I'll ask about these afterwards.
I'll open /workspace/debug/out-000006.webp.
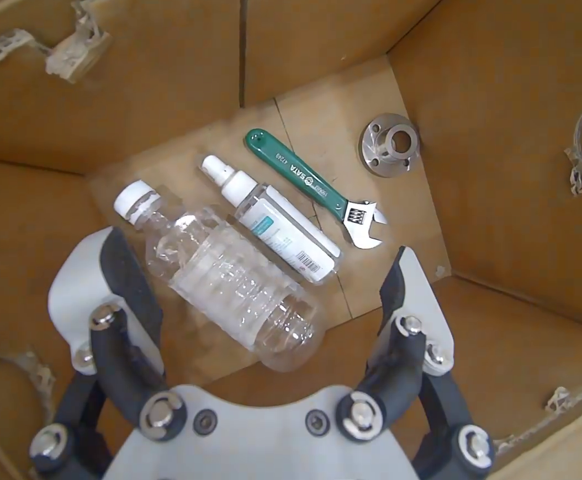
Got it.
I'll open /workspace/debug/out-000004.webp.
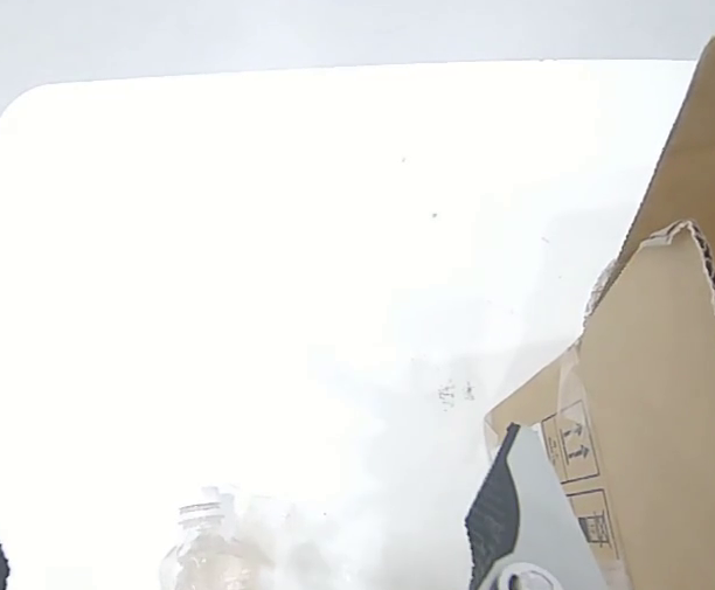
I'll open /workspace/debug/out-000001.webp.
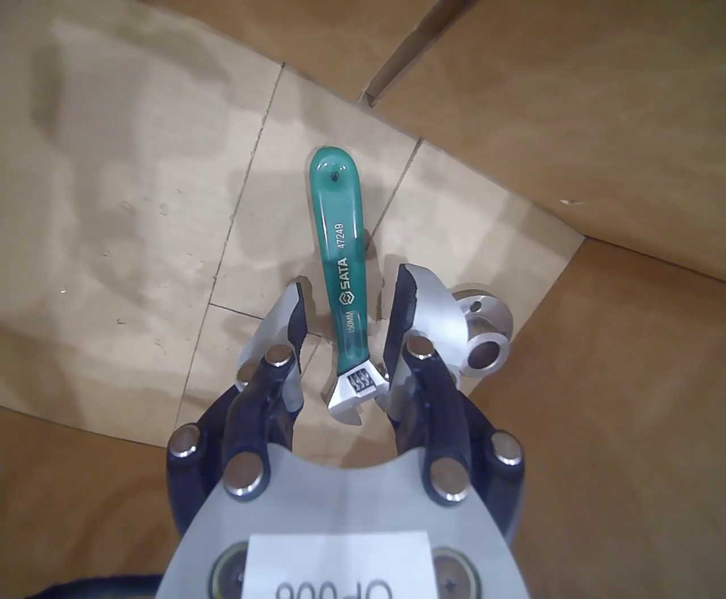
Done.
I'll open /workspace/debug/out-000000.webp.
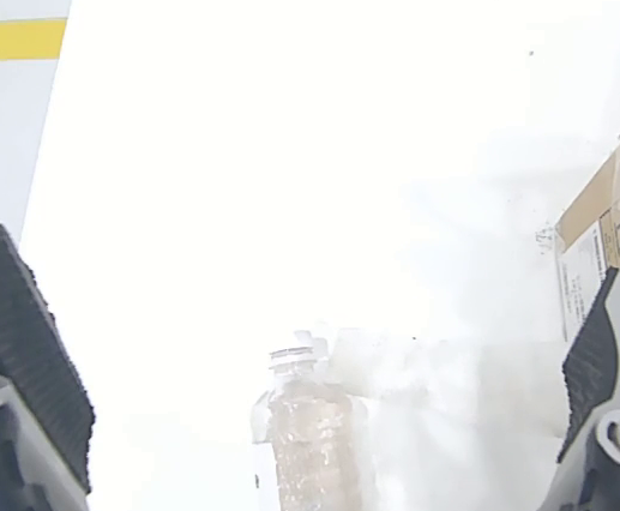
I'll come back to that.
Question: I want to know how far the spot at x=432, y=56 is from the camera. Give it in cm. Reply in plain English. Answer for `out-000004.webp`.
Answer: The spot at x=432, y=56 is at a depth of 132.4cm.

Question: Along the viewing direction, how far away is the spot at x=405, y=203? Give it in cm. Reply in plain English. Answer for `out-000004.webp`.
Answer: Seen from the camera, the spot at x=405, y=203 lies at a depth of 47.0cm.

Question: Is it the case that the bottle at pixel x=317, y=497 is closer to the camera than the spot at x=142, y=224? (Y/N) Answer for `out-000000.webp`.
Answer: Y

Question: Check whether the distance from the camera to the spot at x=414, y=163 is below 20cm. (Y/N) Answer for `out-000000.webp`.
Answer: N

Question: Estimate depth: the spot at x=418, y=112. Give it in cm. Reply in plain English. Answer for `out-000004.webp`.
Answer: The spot at x=418, y=112 is at a depth of 50.3cm.

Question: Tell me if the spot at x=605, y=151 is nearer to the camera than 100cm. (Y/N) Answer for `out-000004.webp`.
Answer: Y

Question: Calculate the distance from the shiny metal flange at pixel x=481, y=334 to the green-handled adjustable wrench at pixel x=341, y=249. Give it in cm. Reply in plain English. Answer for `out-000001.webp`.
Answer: The Euclidean distance from the shiny metal flange at pixel x=481, y=334 to the green-handled adjustable wrench at pixel x=341, y=249 measures 8.5cm.

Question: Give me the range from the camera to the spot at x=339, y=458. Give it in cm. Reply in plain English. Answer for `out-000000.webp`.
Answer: The distance from the camera to the spot at x=339, y=458 comes out to 38.3cm.

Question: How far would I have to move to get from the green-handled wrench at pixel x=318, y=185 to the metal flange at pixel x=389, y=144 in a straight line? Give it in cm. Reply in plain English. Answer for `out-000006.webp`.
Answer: Taking depth into account, the green-handled wrench at pixel x=318, y=185 and the metal flange at pixel x=389, y=144 are 7.6cm apart.

